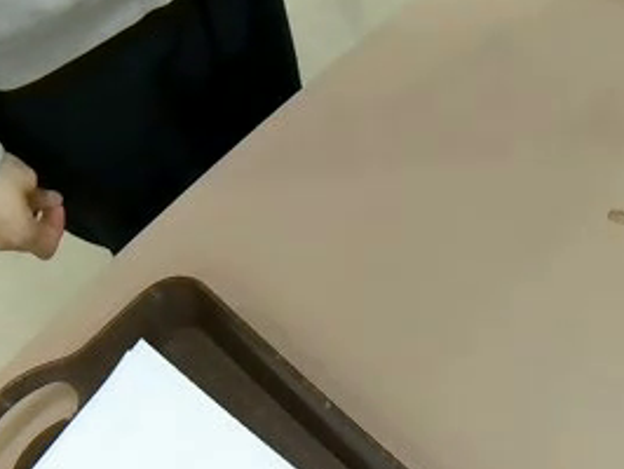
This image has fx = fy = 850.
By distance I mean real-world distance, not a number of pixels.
How much is the distance from pixel (528, 366) to pixel (430, 413)?

63 millimetres.

need distance pixel (503, 198) to pixel (261, 144)

173 millimetres.

Give me the depth of pixel (528, 366).

473 millimetres.

how far away is pixel (409, 31) from the camera in this shot

626 millimetres.

At what distance from the camera does pixel (418, 465) appear?

457 millimetres.

Estimate the distance between the camera and pixel (430, 413).

471 millimetres.

Tell me the distance between the camera and pixel (320, 26).

1910 millimetres.

